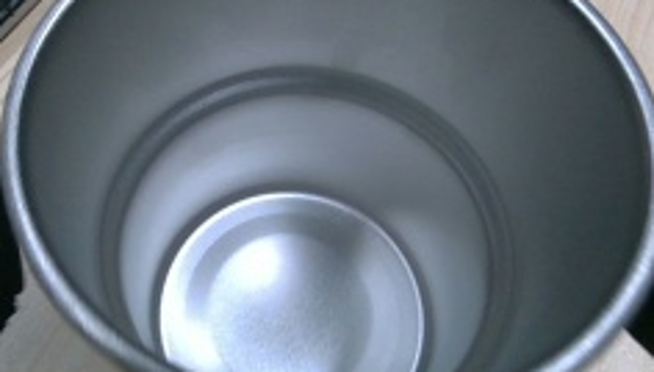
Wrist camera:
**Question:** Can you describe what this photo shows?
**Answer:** The photo looks down into an empty round metal container with a rolled rim and a ridge running around its inner wall. Light reflects off the circular bottom. A pale, wood-like surface is visible around the outside.

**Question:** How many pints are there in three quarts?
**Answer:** There are six pints in three quarts.

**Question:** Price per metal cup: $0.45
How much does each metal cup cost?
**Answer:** Each metal cup costs $0.45.

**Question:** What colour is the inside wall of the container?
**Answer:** The inside wall is grey.

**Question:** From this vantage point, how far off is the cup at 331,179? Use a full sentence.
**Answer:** The distance between the lens and the cup at 331,179 is 13.1 cm.

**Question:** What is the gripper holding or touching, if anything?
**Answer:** No gripper is visible, so I can't tell.

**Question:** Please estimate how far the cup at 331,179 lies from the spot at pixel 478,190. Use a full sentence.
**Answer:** As the crow flies, the cup at 331,179 to the spot at pixel 478,190 is 3.2 cm.

